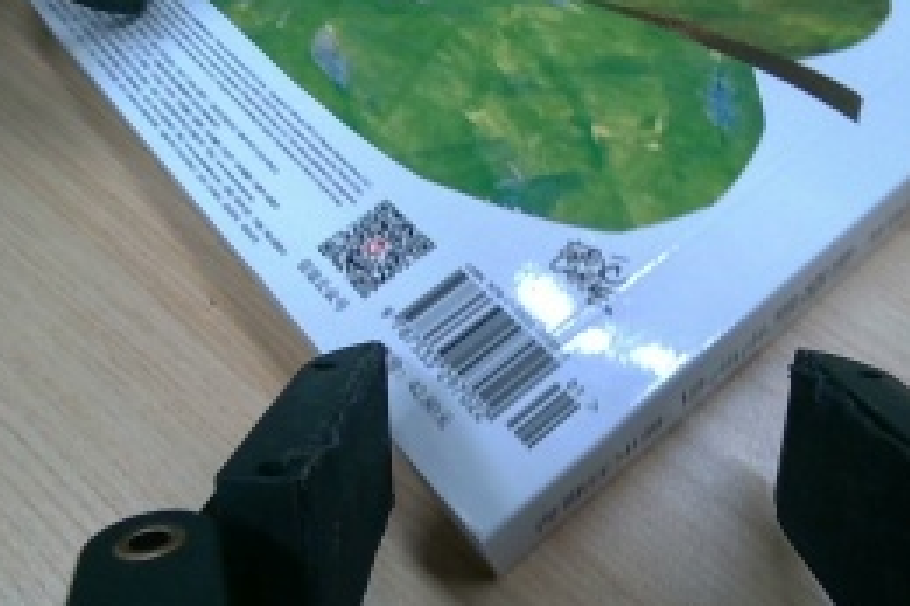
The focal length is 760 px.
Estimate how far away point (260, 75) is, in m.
0.149
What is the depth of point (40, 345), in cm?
13.7
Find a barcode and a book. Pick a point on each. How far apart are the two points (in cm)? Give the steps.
Barcode: pixel (470, 334), depth ≈ 11.5 cm
Book: pixel (544, 169), depth ≈ 12.8 cm
Gap across the image ≈ 3.1 cm
Depth gap = 12.8 - 11.5 = 1.3 cm
Straight-line distance = √(gap across the image² + depth gap²) = √(3.1² + 1.3²) = 3.4 cm
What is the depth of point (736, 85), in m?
0.133
